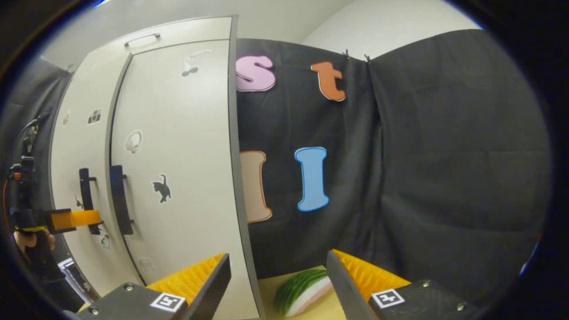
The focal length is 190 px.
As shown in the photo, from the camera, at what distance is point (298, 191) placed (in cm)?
69.8

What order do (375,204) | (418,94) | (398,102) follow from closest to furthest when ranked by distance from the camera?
(418,94), (398,102), (375,204)

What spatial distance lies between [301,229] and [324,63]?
830 millimetres

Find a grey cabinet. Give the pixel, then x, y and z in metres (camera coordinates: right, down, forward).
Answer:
[176,197], at (-0.191, 0.071, 0.281)

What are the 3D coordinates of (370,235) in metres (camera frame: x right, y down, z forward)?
(0.448, 0.423, 0.803)

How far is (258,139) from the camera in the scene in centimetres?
65.3

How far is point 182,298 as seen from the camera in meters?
0.056

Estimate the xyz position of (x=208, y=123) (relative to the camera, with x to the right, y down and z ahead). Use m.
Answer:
(-0.131, -0.074, 0.302)

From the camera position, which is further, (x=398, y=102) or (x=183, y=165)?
(x=398, y=102)

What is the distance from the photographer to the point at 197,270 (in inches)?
3.78

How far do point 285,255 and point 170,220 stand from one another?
57.3cm

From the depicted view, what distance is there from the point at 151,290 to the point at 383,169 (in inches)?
34.56

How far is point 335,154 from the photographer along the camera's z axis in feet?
2.437

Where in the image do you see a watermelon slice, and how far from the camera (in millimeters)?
(301, 291), 477 millimeters

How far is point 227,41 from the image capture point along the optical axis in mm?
319

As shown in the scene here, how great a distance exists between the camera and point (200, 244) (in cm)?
28.9

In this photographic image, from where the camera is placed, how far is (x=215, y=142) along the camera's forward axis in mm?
305

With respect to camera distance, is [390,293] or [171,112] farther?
[171,112]

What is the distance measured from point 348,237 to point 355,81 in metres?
0.832
